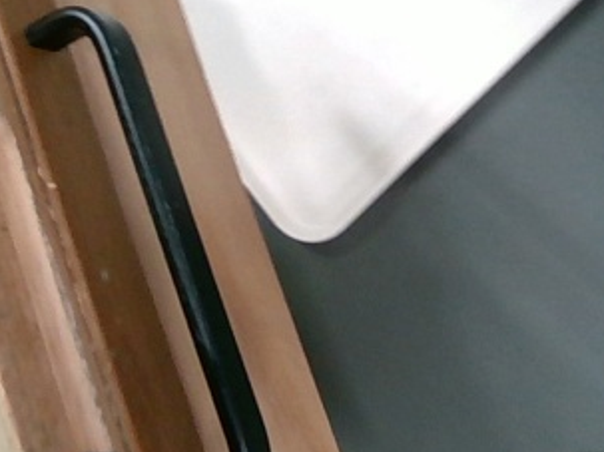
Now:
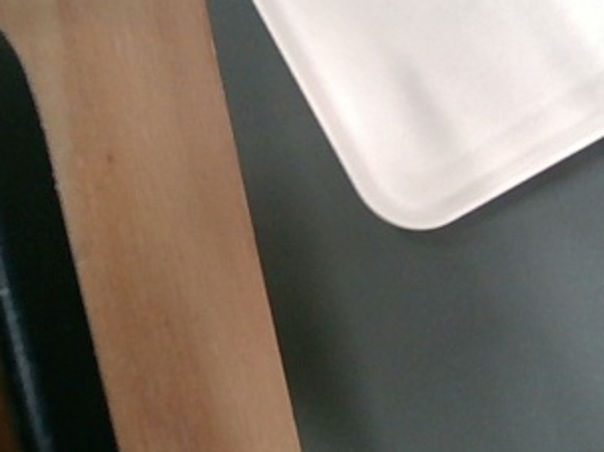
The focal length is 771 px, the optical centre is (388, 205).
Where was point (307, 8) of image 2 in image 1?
[222, 105]
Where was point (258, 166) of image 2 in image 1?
hidden
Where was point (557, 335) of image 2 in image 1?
[430, 298]
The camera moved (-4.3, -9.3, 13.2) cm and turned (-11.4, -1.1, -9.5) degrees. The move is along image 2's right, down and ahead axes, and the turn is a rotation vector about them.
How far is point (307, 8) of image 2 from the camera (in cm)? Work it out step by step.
In image 1: (222, 105)
Lens distortion: small
With the camera's turn undone = (222, 105) rotated by (11.4, 1.1, 9.5) degrees = (262, -83)
Parallax in y = -83 − 8 = -91 px
Pixels from centre = -83 − 205 = -288 px
Depth = (focal length × move down − pixels from centre × move ahead) ÷ parallax = (771 × (-9.3) − (-288) × 13.2) ÷ (-91) = (-7170.3 − (-3801.6)) ÷ (-91) = -3368.7 ÷ (-91) = 37.0 cm
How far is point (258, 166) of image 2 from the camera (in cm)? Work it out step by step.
In image 1: hidden, so can't triangulate
Depth ≈ 40.2 cm
